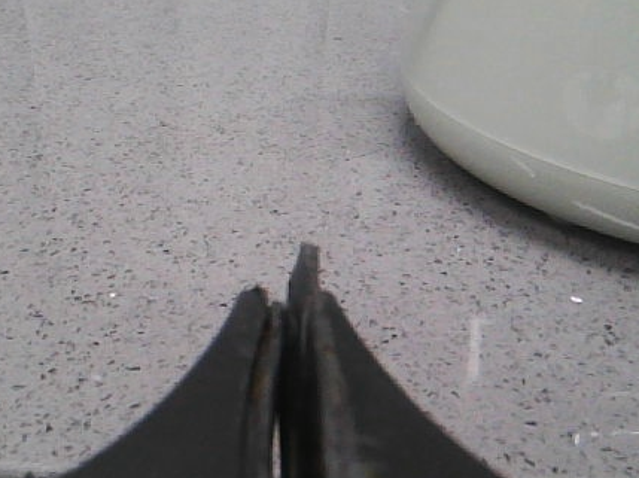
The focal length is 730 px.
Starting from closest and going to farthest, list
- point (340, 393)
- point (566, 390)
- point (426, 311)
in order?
1. point (340, 393)
2. point (566, 390)
3. point (426, 311)

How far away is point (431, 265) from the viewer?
10.74 inches

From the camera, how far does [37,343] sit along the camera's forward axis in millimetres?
219

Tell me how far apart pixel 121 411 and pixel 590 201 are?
17.7 centimetres

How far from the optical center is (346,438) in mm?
76

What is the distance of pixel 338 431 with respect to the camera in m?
0.08

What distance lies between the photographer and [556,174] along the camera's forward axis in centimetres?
27.0

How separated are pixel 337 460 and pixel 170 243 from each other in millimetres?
205

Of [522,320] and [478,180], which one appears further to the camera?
[478,180]

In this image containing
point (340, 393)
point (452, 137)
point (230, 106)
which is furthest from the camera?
point (230, 106)

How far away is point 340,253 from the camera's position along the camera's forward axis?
275mm

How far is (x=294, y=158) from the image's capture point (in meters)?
0.34

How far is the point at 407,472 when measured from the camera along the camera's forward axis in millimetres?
70

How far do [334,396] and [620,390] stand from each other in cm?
16.6

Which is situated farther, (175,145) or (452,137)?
(175,145)

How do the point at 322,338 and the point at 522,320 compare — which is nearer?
the point at 322,338

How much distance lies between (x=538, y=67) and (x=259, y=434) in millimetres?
212

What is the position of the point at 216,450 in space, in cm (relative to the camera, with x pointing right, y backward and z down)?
(-1.0, -7.2, 2.0)

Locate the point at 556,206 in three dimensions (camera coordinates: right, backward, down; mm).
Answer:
(90, -283, -13)

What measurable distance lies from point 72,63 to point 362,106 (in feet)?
0.58

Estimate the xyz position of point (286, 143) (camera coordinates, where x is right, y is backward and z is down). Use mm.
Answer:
(-16, -354, -47)

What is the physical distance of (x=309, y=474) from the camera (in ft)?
0.29

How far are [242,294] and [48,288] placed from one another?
5.50 inches
